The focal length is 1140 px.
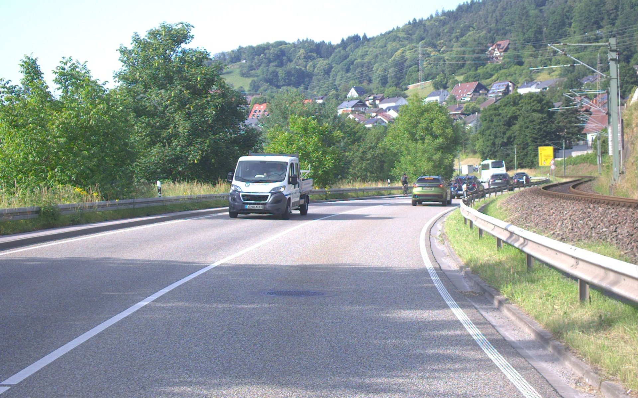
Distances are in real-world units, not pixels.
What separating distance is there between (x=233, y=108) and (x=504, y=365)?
48106 millimetres

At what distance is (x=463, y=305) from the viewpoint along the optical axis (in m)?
14.0

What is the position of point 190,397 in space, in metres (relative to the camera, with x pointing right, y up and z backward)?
(-0.87, -1.39, -7.82)

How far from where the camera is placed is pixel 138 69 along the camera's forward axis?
58031 millimetres

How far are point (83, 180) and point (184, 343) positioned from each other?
27.3 metres

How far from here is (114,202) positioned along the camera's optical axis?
35.0 meters

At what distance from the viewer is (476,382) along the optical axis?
28.6 ft

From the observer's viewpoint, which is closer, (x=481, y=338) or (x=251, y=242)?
(x=481, y=338)

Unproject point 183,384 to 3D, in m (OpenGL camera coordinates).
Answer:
(-0.98, -1.39, -8.42)

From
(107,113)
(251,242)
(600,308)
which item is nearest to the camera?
(600,308)

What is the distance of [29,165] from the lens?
3696cm

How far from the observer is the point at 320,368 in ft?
30.2

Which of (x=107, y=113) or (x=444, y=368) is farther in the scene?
(x=107, y=113)

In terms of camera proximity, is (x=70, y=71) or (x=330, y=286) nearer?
(x=330, y=286)

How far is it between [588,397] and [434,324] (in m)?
3.81

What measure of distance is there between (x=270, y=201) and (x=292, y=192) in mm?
840

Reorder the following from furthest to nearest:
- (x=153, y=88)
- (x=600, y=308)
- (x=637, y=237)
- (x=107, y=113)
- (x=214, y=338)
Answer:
(x=153, y=88) > (x=107, y=113) > (x=637, y=237) > (x=600, y=308) > (x=214, y=338)

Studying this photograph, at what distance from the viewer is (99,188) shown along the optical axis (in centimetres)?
3644

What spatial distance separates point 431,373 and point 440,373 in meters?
0.07

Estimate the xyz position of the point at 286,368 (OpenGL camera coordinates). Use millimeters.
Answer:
(-240, -1394, -9156)

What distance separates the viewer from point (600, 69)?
187 ft

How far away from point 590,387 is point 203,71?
47744mm

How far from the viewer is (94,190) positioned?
106 ft
